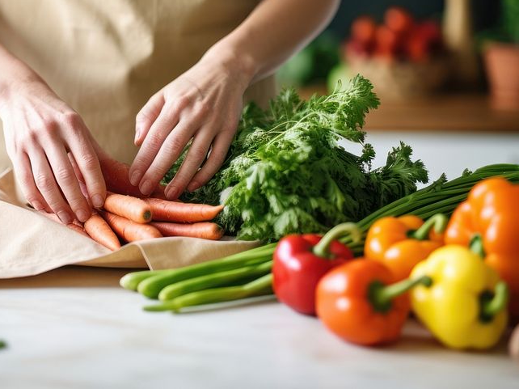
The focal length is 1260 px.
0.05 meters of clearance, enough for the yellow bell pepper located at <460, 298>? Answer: no
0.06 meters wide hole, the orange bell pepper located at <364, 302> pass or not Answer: no
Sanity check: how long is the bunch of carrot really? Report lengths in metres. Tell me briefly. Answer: About 0.2 meters, I think.
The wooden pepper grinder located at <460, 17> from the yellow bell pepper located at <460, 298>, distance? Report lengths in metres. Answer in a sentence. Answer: I get 1.8 meters.
